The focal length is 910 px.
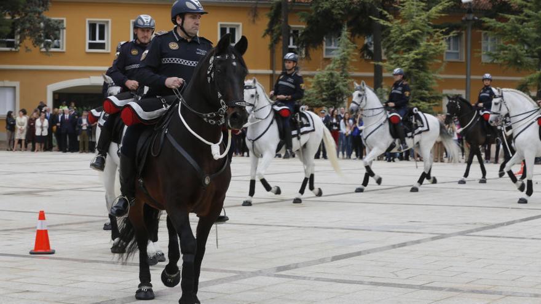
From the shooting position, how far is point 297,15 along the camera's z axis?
5097 cm

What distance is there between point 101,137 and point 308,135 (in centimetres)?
837

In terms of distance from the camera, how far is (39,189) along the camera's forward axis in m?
19.5

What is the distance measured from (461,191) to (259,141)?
5503mm

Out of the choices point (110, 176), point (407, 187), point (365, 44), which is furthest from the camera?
point (365, 44)

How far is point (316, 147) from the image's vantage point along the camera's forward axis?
722 inches

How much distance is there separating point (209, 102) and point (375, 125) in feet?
45.2

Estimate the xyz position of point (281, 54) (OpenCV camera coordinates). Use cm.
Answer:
(66, -595, 5600)

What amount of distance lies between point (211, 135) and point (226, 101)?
0.51 metres

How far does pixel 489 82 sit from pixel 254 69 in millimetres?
32279

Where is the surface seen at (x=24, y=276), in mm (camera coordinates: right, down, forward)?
(-2334, 1186, 8688)

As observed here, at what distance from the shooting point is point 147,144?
7945 millimetres

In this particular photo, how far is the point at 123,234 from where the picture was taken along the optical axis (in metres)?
8.80

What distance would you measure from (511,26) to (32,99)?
2758cm

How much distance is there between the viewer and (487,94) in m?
24.9

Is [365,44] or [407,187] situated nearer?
[407,187]

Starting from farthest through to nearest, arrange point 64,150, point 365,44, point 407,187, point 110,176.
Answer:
point 365,44
point 64,150
point 407,187
point 110,176

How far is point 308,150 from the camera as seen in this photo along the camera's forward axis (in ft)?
59.9

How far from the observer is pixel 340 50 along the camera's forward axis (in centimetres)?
4909

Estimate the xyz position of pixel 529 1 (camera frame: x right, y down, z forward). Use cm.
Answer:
(1275, -743, 4509)

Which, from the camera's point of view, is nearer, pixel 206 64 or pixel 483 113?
pixel 206 64

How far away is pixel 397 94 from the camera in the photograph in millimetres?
21328
